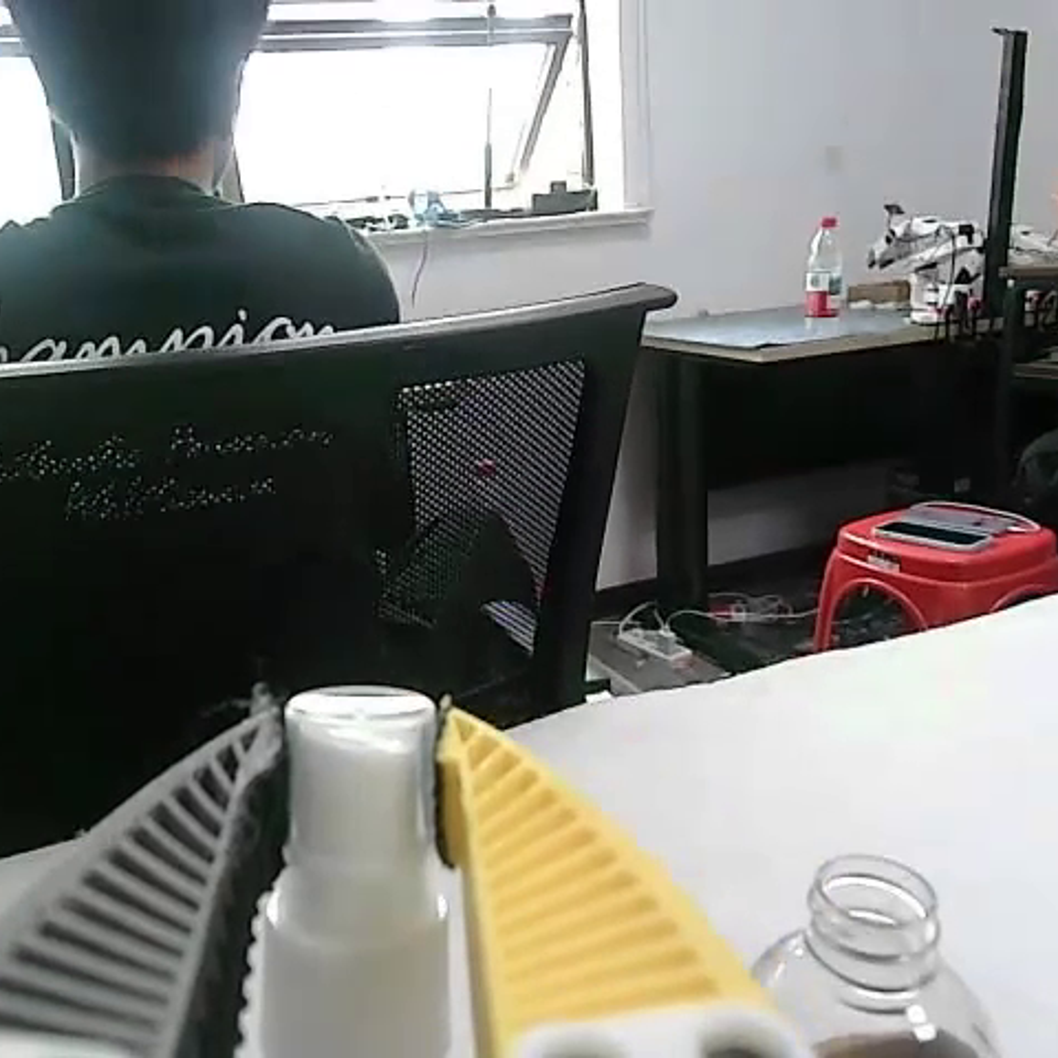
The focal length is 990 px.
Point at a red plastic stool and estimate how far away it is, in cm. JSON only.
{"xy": [942, 585], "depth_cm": 132.6}
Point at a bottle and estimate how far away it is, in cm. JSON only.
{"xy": [823, 270], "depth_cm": 173.3}
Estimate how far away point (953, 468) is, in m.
1.99
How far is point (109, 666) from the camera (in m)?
0.52
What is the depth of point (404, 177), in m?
1.96
